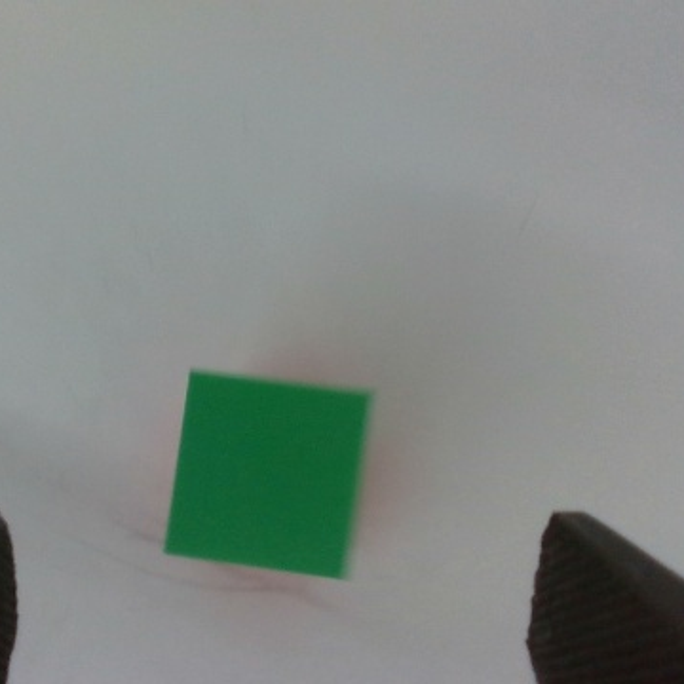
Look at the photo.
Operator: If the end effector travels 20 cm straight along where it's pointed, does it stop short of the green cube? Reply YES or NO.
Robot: NO
